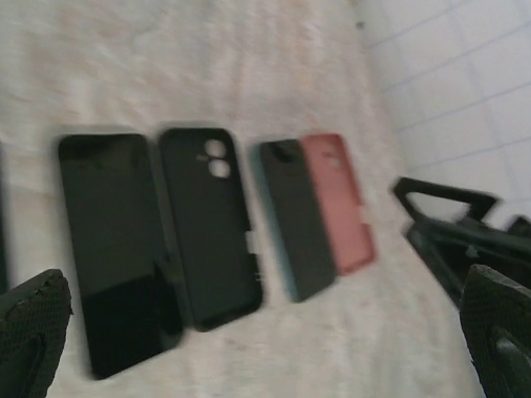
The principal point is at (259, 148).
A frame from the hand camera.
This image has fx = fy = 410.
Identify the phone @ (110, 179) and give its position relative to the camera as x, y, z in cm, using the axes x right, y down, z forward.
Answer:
(-9.7, 1.9, 26.6)
